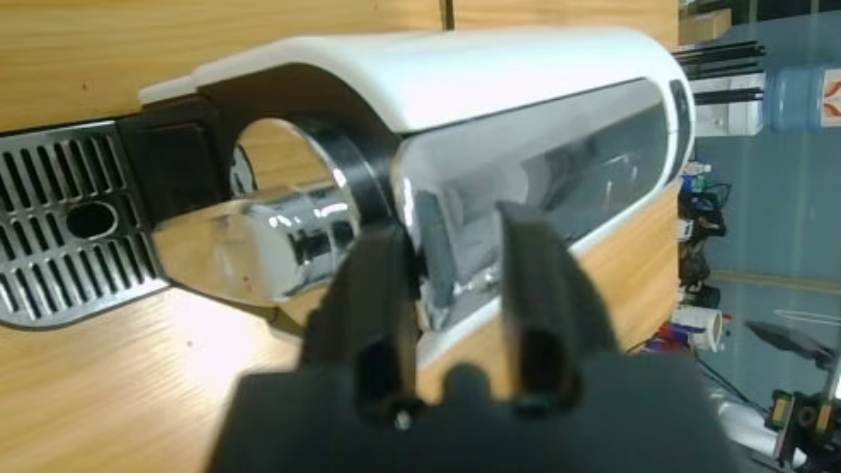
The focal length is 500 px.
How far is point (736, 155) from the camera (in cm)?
223.0
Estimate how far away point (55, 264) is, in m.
0.22
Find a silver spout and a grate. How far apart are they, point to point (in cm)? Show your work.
Silver spout: at (259, 249), depth ≈ 12.6 cm
Grate: at (36, 211), depth ≈ 21.1 cm
Gap across the image ≈ 12.7 cm
Depth gap = 21.1 - 12.6 = 8.5 cm
Straight-line distance = √(gap across the image² + depth gap²) = √(12.7² + 8.5²) = 15.3 cm
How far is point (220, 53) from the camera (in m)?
0.29
